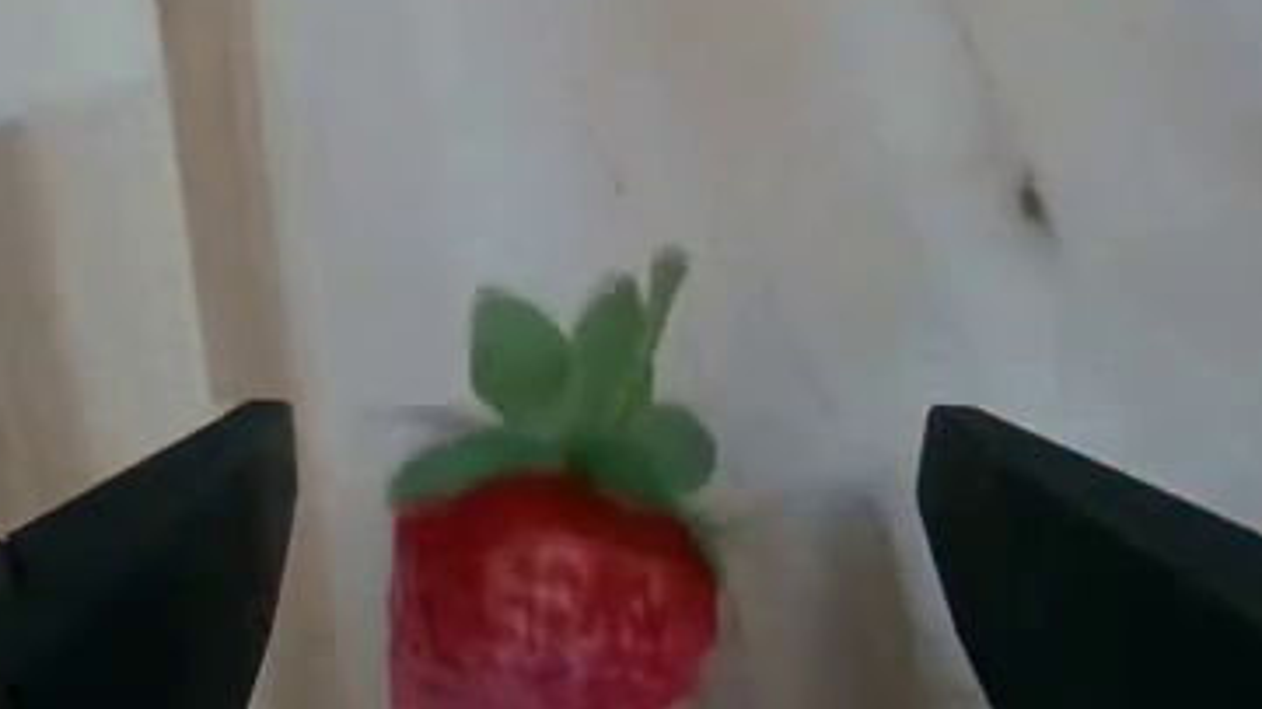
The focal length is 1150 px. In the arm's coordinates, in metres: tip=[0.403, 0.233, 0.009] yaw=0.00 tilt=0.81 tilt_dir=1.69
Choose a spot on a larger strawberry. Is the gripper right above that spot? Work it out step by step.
Larger strawberry: at (557, 612)
Going straight down, the gripper lands at: (622, 452)
Gap right in the picture ≈ -0.006 m
Gap up in the picture ≈ -0.015 m
Picture right, in the arm's axes = (cos(yaw), sin(yaw)) = (cos(0.00), sin(0.00)) = (1.000, 0.000)
Picture up, in the arm's axes = (-sin(yaw), cos(yaw)) = (0.000, 1.000)
Move = gap right × picture right + gap up × picture up = -0.006 × (1.000, 0.000) + (-0.015) × (0.000, 1.000) = (-0.006, -0.015) m
Target = tip + move = (0.403, 0.233) + (-0.006, -0.015) = (0.397, 0.218) m
Length of the move = √((-0.006)² + (-0.015)²) = 0.016 m
Lined up (within 0.02 m)? 0.016 < 0.02, so yes
